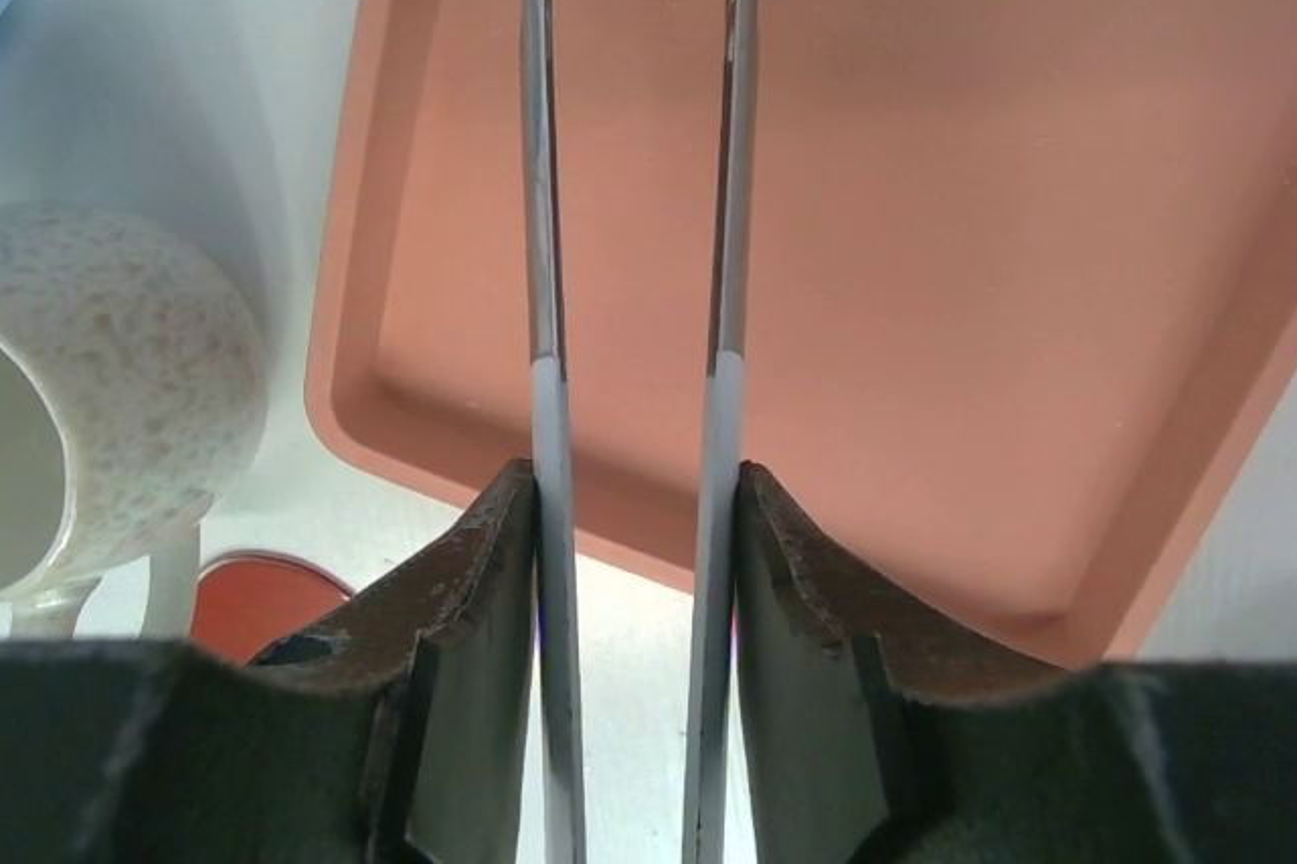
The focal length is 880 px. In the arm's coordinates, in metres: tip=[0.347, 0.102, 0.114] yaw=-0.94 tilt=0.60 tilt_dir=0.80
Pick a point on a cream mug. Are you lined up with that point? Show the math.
Cream mug: at (27, 349)
Spot straight below the gripper: (682, 342)
Offset right in the picture: about -0.130 m
Offset up in the picture: about 0.013 m
Picture right, in the arm's axes = (cos(yaw), sin(yaw)) = (cos(-0.94), sin(-0.94)) = (0.590, -0.808)
Picture up, in the arm's axes = (-sin(yaw), cos(yaw)) = (0.808, 0.590)
Move = offset right * picture right + offset up * picture up = -0.130 * (0.590, -0.808) + 0.013 * (0.808, 0.590) = (-0.066, 0.113) m
Target = tip + move = (0.347, 0.102) + (-0.066, 0.113) = (0.281, 0.215) m
Distance to move = sqrt((-0.066)^2 + 0.113^2) = 0.131 m
Lined up (within 0.02 m)? 0.131 >= 0.02, so no
